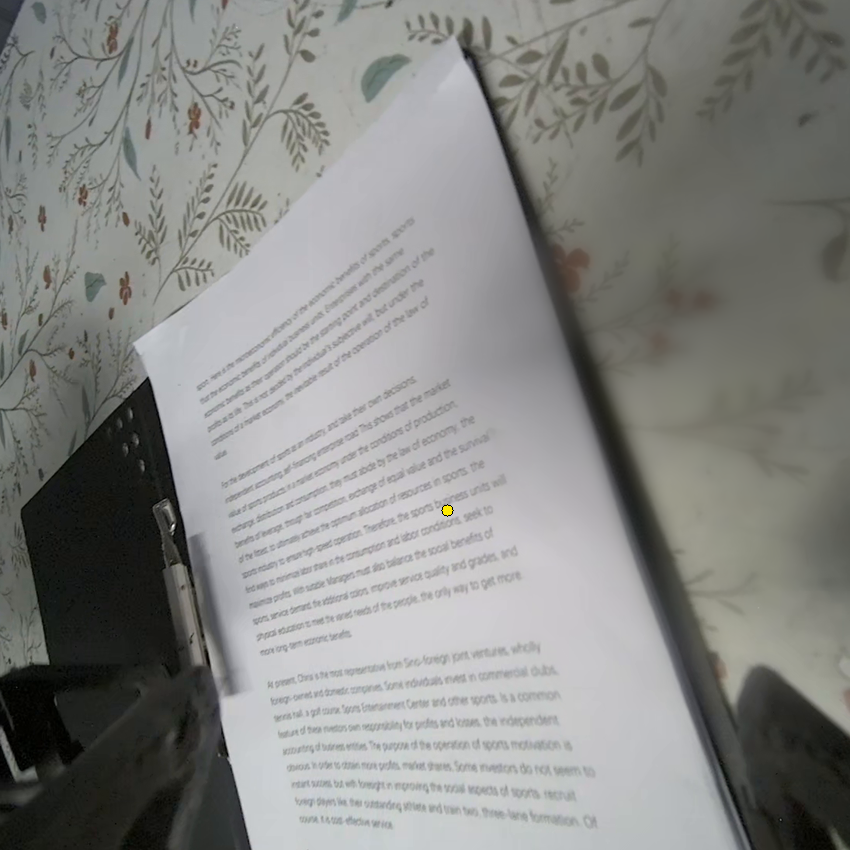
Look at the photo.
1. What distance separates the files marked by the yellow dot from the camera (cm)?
Approx. 17.2 centimeters
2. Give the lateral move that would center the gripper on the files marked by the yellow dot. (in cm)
Left by 1.0 centimeters
